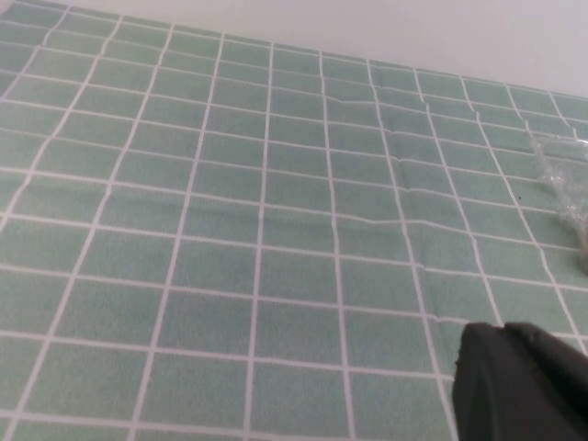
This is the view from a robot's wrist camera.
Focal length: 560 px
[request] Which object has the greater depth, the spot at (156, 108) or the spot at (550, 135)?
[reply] spot at (550, 135)
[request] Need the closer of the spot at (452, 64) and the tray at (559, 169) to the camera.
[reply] tray at (559, 169)
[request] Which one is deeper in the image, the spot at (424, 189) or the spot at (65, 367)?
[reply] spot at (424, 189)
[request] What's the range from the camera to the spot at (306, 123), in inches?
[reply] 21.5
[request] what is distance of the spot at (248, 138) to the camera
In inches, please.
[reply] 20.0
